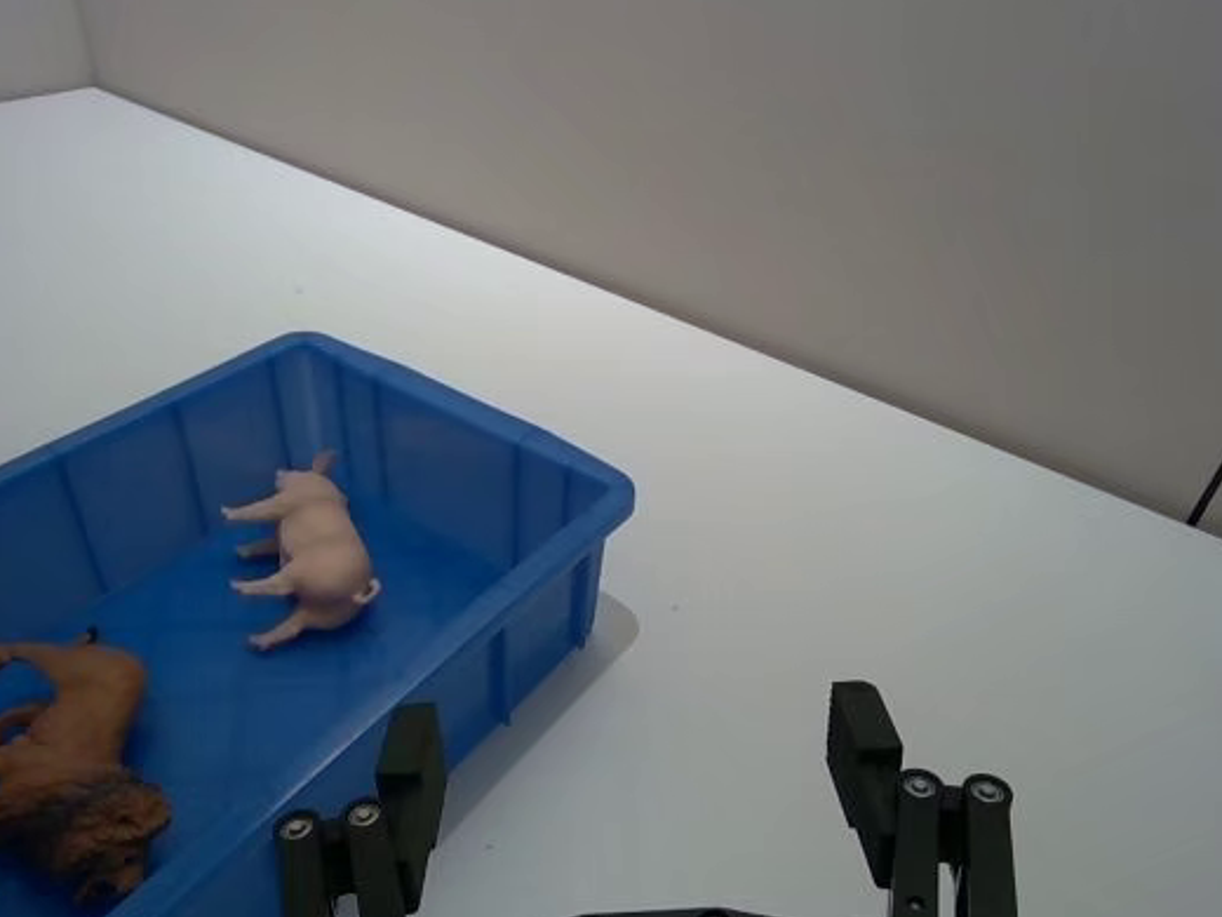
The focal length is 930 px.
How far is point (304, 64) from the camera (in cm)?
68.9
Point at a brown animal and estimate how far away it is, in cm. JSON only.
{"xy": [52, 767], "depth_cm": 26.7}
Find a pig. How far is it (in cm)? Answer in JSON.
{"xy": [311, 539], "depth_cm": 35.5}
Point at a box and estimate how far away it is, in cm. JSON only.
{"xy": [475, 417], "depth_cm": 36.0}
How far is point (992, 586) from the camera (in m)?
0.41
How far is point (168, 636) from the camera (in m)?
0.35
